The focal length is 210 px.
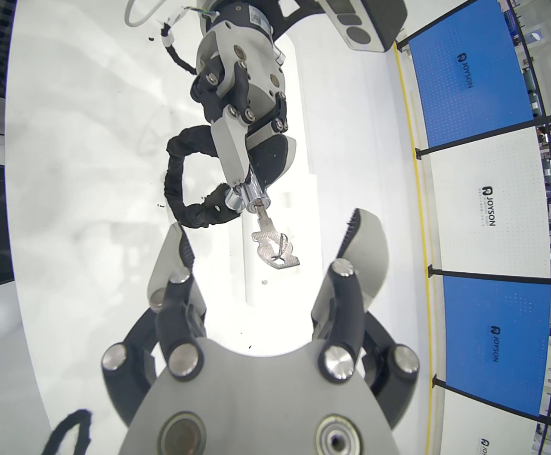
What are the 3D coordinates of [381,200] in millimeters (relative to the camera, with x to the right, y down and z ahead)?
(1083, -177, 1938)

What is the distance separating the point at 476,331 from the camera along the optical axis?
2120 mm

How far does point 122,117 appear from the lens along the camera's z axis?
350 millimetres

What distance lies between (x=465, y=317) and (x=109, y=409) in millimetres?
3329

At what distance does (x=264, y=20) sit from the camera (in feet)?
0.568

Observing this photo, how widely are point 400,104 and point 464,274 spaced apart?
84.25 inches

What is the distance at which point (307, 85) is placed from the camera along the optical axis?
4.878ft

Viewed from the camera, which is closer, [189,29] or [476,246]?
[189,29]

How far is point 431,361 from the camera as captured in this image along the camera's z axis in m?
2.410

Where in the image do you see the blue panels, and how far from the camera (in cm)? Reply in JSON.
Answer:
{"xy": [467, 70], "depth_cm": 194.4}

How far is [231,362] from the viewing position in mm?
55

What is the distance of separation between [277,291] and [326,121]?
1513 mm

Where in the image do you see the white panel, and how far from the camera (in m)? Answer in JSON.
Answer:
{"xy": [489, 207], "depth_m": 2.035}

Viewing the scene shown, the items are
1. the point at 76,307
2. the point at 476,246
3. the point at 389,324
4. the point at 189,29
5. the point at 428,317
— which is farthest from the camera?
the point at 428,317

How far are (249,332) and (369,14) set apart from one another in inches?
20.62

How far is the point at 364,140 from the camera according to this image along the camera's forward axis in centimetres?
184.9

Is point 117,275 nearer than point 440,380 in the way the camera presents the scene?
Yes

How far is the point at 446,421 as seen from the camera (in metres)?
2.314

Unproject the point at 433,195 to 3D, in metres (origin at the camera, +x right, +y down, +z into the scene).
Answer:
(2.064, -0.294, 2.450)
